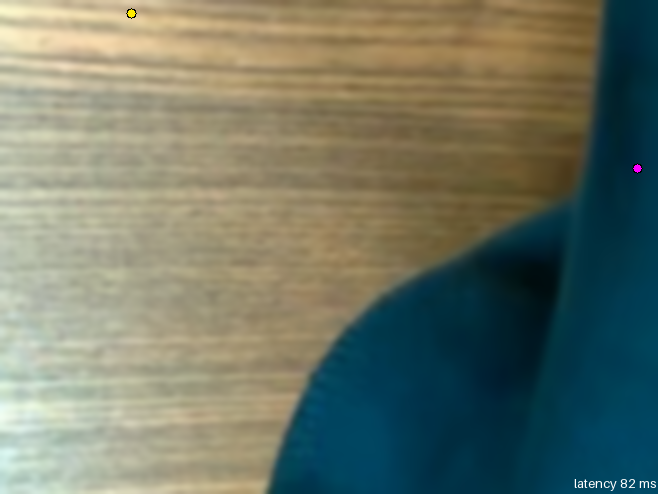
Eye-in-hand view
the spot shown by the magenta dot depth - 19.4 cm
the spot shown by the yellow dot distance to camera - 18.7 cm
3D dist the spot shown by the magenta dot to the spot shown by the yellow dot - 10.0 cm
